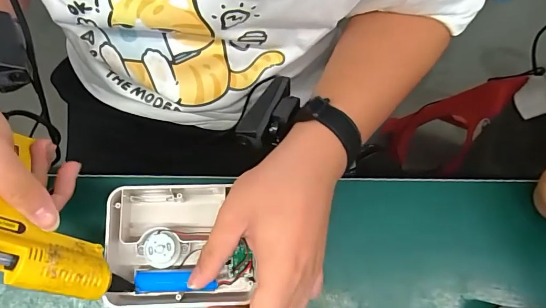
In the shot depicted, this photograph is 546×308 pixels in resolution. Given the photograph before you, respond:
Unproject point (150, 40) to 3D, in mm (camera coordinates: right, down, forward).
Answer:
(-131, -120, 381)

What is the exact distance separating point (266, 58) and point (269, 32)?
38mm

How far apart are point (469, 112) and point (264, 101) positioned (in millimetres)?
653

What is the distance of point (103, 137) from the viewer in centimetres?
48.8

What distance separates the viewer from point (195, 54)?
38.7cm

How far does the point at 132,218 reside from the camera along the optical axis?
0.333 metres

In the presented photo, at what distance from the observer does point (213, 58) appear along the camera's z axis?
0.394 meters

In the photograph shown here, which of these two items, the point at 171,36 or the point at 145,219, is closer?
the point at 145,219

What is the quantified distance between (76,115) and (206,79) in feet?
0.694

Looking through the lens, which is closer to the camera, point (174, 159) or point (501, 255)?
point (501, 255)

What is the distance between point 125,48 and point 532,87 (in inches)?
24.00

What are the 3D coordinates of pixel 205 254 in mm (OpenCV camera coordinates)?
(-55, 79, 293)

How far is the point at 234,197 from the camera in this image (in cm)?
29.1

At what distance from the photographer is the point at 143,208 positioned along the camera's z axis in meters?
0.337

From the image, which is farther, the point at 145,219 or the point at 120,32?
the point at 120,32

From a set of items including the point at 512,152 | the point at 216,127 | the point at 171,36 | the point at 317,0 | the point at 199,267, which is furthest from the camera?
the point at 512,152

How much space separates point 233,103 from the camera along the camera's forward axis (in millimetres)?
427

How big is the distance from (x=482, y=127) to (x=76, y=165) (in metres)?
0.756

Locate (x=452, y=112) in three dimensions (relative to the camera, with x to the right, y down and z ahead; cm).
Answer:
(39.4, -9.4, 89.3)

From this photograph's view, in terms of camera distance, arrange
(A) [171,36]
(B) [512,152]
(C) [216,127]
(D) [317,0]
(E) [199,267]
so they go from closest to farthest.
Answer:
(E) [199,267] → (D) [317,0] → (A) [171,36] → (C) [216,127] → (B) [512,152]

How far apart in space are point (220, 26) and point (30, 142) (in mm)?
190

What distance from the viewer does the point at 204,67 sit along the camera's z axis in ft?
1.302

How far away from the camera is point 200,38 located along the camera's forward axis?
37.8 cm
